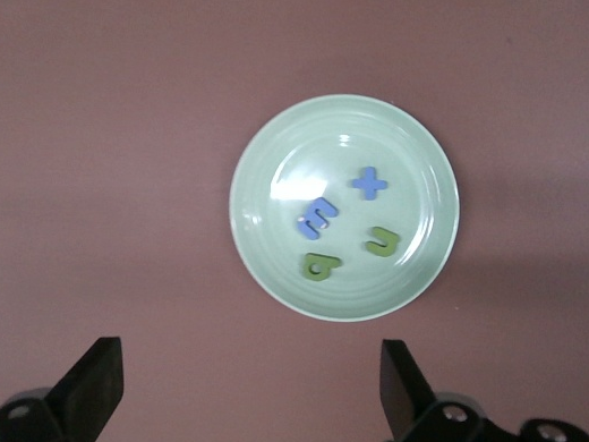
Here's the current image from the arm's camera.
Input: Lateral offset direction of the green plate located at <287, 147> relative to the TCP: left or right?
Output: right
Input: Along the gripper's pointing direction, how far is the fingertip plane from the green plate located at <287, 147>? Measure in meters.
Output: roughly 0.252 m
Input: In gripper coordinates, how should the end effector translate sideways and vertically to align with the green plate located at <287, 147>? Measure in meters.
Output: right 0.017 m, up 0.086 m
